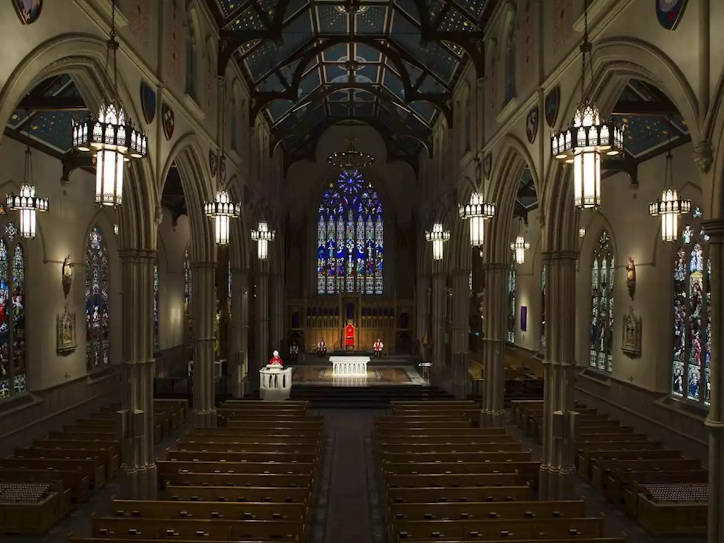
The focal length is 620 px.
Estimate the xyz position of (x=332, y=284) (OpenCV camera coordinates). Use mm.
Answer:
(-1918, 832, 40312)

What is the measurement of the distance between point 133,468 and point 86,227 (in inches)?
443

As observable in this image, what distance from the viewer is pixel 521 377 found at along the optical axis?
2795 centimetres

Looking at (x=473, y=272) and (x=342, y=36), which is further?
(x=473, y=272)

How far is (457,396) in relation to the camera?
25.1m

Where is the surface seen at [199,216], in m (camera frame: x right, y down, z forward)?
(-5.06, -1.71, 19.35)

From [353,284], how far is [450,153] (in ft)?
47.5

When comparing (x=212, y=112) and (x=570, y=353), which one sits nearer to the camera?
(x=570, y=353)

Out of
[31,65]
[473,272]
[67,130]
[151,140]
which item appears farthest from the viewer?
[473,272]

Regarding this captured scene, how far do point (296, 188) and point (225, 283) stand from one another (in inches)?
419

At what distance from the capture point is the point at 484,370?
1986 centimetres

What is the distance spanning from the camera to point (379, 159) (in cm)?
4080

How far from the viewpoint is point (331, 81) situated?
1245 inches

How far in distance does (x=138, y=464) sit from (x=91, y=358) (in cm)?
1020

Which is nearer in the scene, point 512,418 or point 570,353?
point 570,353

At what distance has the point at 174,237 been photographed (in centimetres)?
3091

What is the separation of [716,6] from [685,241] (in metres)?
10.8

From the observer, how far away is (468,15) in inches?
808

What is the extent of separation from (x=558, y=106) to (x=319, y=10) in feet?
41.3

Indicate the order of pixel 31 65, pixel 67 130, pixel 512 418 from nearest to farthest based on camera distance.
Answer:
pixel 31 65, pixel 67 130, pixel 512 418

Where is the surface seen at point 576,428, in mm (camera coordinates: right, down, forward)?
(5070, 3713, 14744)

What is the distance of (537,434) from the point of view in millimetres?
19642

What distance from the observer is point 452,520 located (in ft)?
32.5
